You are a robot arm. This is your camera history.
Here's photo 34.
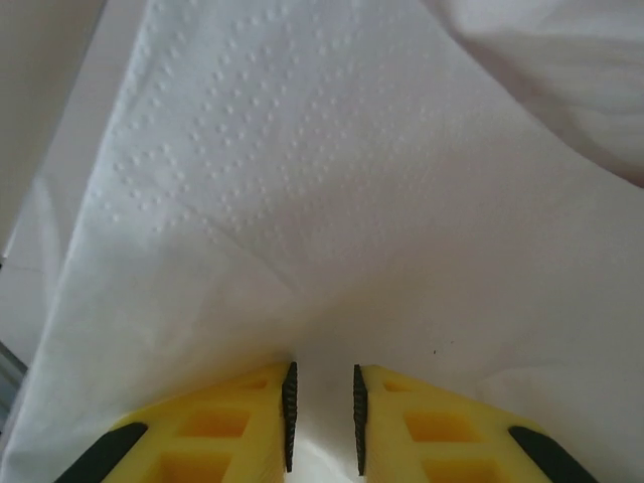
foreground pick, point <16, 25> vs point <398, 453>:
Point <398, 453>.
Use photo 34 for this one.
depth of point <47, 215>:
46 cm.
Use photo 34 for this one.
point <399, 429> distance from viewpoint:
6 cm.
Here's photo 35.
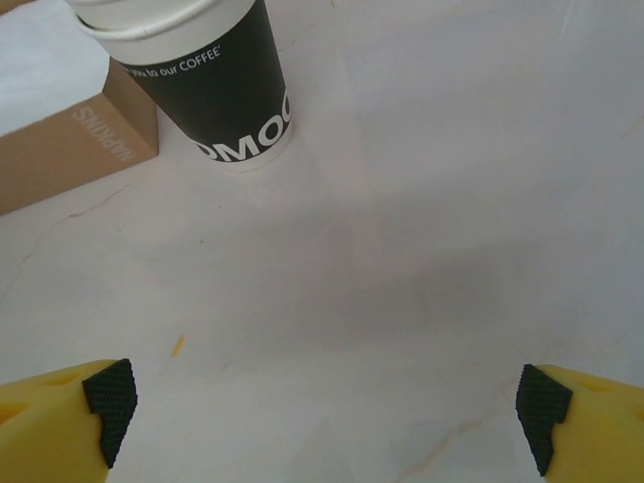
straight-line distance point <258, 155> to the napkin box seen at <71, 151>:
13 cm.
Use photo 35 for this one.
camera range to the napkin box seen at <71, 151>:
26 cm.
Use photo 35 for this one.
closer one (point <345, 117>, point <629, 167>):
Point <629, 167>.
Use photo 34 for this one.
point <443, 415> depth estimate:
7 cm.
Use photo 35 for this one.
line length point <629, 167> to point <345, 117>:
16 cm.
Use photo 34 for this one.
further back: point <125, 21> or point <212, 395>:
Point <125, 21>.
